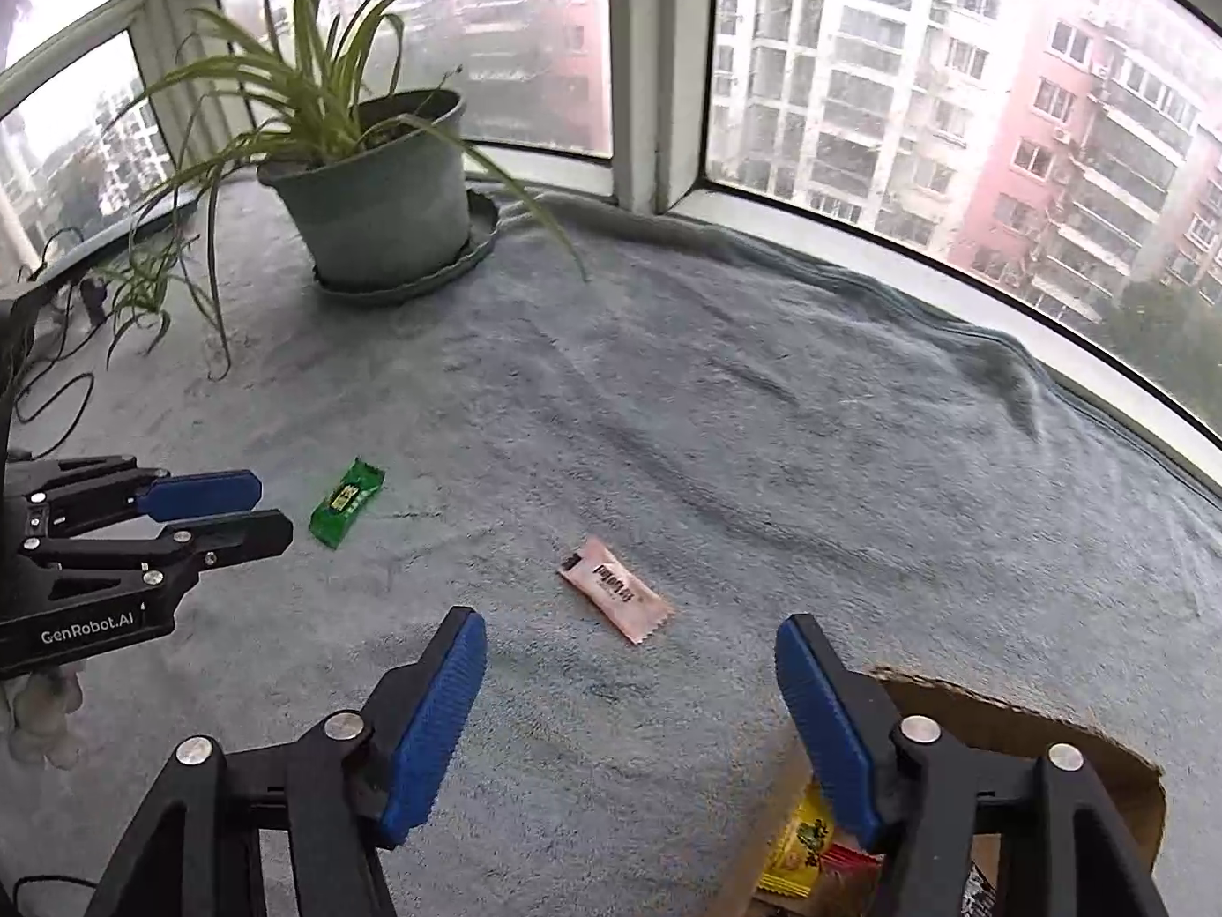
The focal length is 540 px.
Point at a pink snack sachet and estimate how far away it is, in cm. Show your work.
Location: (634, 609)
Endpoints: (576, 551), (655, 627)
Apparent span = sqrt((655 - 576)^2 + (627 - 551)^2) = 110 px
Actual span: about 4.9 cm
Depth = focal length * actual span / apparent span = 540 * 4.9 / 110 = 24.1 cm
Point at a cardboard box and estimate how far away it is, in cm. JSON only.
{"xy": [972, 717], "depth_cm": 14.6}
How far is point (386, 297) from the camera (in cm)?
33.4
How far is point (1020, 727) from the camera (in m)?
0.14
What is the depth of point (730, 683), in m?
0.21
